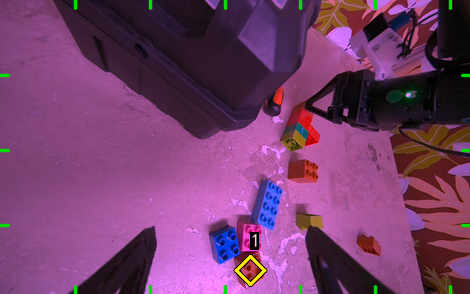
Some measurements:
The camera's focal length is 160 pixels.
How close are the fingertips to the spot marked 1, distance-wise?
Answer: 0.159 metres.
